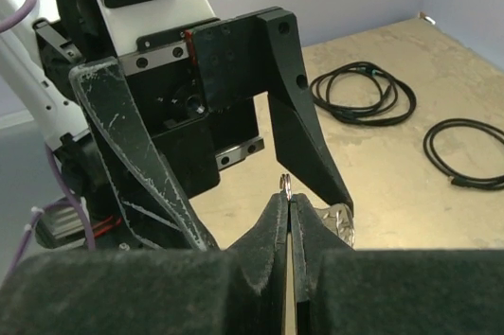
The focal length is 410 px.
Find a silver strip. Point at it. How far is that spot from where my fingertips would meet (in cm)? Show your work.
Where the fingertips would meet: at (290, 186), depth ~ 14.8 cm
Silver strip: at (233, 155), depth ~ 26.9 cm
Ahead = object depth - fingertip depth = 26.9 - 14.8 = 12.1 cm
Right of the fingertips ~ -3.9 cm
Down from the fingertips ~ 0.1 cm
Distance = sqrt(ahead**2 + right**2 + down**2) = sqrt(12.1**2 + (-3.9)**2 + 0.1**2) = 12.7 cm
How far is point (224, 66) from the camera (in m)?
0.232
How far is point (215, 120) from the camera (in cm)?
25.2
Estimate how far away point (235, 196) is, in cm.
59.8
